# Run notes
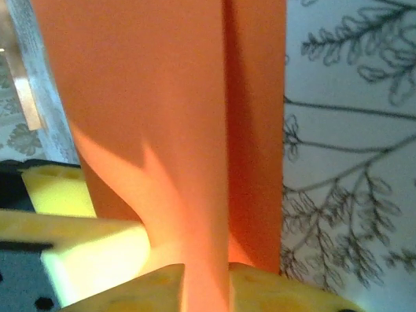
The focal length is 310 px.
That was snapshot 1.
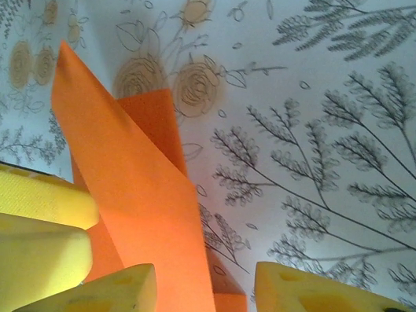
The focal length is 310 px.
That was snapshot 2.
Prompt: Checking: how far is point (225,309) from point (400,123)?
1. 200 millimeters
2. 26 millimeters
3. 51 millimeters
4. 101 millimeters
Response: 4.

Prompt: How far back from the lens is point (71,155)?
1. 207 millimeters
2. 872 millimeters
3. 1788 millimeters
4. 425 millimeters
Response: 1.

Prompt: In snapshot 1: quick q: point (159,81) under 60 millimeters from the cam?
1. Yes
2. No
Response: 2.

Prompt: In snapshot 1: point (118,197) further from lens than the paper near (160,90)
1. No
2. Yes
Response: 2.

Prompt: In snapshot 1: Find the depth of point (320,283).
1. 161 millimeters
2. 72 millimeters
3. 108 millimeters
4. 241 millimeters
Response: 2.

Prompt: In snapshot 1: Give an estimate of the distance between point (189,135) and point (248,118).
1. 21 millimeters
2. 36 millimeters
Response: 1.

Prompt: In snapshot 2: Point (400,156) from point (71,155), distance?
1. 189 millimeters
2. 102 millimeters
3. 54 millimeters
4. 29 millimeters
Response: 1.

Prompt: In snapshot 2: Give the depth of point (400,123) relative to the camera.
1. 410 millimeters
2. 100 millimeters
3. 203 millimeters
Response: 2.

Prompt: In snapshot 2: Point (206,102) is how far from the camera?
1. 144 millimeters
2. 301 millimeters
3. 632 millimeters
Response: 1.

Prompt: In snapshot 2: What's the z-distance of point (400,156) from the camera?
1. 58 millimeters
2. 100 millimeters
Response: 2.

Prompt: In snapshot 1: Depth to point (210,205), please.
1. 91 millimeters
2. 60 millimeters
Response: 1.

